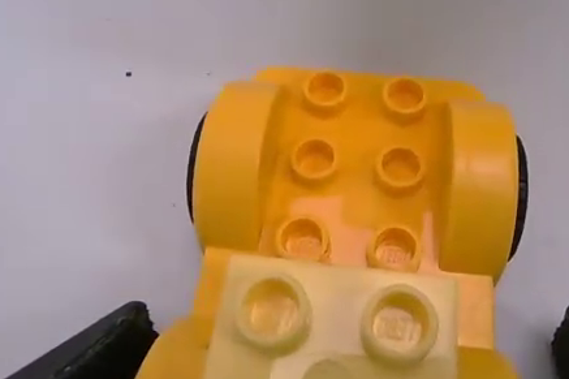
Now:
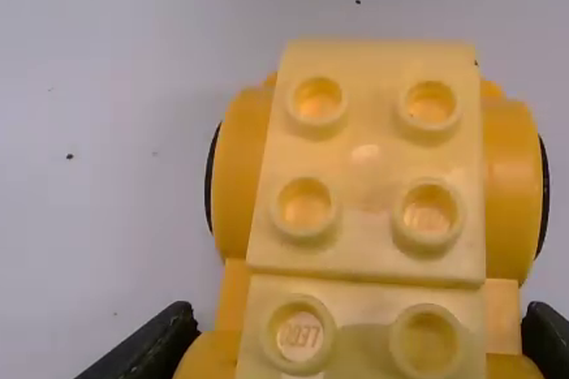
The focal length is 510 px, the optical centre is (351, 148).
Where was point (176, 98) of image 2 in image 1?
[221, 39]
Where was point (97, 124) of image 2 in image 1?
[147, 58]
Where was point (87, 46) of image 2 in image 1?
out of view
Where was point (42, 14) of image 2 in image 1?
out of view
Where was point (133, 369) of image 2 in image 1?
on the gripper
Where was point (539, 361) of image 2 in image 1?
on the gripper
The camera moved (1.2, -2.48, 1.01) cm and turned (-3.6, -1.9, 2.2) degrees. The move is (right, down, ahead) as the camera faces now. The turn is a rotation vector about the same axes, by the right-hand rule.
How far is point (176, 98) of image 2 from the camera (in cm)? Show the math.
Same point in image 1: (221, 39)
Lens distortion: small
Without the rotation = (221, 39) rotated by (3.6, 1.9, -2.2) degrees = (232, 11)
Parallax in y = 11 - 98 = -87 px
Pixels from centre = 11 - 148 = -137 px
Depth = (focal length * move down - pixels from centre * move ahead) / parallax = (510 * (-2.48) - (-137) * 1.01) / (-87) = (-1264.8 - (-138.37)) / (-87) = -1126.43 / (-87) = 12.9 cm
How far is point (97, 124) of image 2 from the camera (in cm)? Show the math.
Same point in image 1: (147, 58)
Lens distortion: small
Without the rotation = (147, 58) rotated by (3.6, 1.9, -2.2) degrees = (160, 34)
Parallax in y = 34 - 124 = -90 px
Pixels from centre = 34 - 148 = -114 px
Depth = (focal length * move down - pixels from centre * move ahead) / parallax = (510 * (-2.48) - (-114) * 1.01) / (-90) = (-1264.8 - (-115.14)) / (-90) = -1149.66 / (-90) = 12.8 cm
